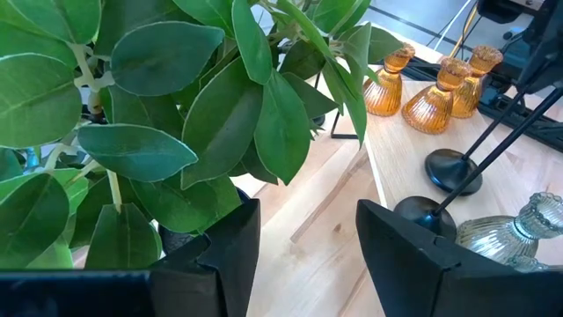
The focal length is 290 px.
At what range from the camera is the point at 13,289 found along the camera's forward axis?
3.6 centimetres

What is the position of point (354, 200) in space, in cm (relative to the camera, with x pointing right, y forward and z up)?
(12.6, 50.4, -6.9)

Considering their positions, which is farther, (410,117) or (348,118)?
(348,118)

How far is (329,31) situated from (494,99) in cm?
68.6

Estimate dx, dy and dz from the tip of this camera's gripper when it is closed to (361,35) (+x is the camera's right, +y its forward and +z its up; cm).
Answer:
(2.5, 2.1, 7.7)

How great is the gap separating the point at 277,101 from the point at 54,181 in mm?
81

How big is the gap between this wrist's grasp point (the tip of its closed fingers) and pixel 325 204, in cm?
39.4

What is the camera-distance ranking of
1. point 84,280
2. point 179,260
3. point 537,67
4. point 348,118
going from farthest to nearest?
point 348,118 > point 537,67 > point 179,260 > point 84,280

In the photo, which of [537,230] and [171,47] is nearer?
[171,47]

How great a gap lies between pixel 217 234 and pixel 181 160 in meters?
0.02

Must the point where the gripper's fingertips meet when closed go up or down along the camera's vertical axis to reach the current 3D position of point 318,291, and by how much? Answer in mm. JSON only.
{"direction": "down", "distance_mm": 168}

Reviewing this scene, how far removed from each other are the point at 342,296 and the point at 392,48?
14.26 inches

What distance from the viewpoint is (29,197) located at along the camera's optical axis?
8.1 centimetres

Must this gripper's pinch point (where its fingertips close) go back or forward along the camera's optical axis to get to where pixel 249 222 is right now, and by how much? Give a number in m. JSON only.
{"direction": "back", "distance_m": 0.025}

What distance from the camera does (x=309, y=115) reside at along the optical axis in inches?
5.48

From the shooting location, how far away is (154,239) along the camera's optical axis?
11.6cm

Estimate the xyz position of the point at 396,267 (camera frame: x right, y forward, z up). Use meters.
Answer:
(0.030, 0.077, -0.029)

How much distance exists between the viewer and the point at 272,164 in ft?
0.39

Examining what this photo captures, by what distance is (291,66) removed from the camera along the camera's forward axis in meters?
0.16

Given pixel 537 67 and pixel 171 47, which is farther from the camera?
pixel 537 67

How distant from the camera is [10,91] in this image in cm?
7.1

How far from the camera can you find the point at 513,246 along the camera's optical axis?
271 millimetres

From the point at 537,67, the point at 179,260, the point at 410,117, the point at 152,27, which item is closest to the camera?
the point at 179,260

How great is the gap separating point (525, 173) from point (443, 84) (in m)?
0.37

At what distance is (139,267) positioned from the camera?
0.11 meters

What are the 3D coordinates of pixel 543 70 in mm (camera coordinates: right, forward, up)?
(217, 236, 76)
